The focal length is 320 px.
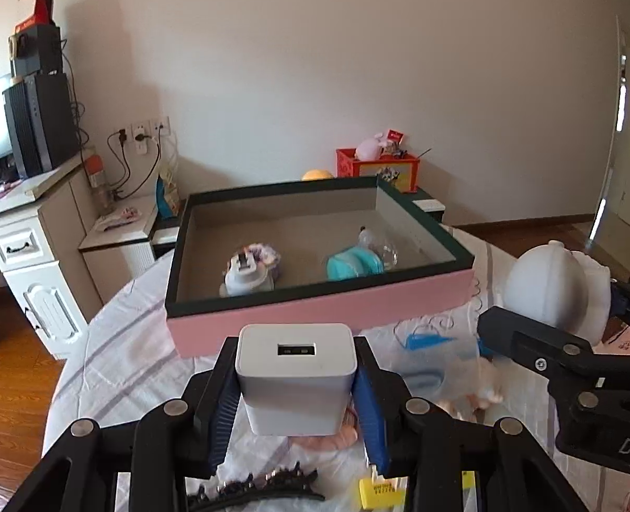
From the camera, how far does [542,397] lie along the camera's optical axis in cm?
20.3

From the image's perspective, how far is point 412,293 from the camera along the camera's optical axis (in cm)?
27.9

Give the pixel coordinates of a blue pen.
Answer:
(423,341)

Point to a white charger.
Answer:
[295,377]

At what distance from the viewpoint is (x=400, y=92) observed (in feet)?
4.517

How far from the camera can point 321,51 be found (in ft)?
3.926

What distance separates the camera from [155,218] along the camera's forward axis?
116.5cm

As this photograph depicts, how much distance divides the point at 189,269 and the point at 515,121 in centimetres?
208.0

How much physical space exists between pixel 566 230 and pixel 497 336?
9.478ft

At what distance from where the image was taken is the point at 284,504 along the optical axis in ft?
0.499

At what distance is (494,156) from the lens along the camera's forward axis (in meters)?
1.696

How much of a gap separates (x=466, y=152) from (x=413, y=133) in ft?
1.273

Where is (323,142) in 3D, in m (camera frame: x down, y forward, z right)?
(-0.518, 1.415, 0.042)

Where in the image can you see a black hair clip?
(256, 489)

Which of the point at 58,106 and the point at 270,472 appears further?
the point at 58,106

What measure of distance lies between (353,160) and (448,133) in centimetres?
68.4

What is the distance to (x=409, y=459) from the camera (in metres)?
0.062

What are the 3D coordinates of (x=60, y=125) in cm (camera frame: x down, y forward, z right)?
(-51.1, 86.9, -95.5)

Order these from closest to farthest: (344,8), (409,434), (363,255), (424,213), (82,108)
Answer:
(409,434) < (363,255) < (424,213) < (82,108) < (344,8)

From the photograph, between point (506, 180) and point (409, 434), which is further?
point (506, 180)
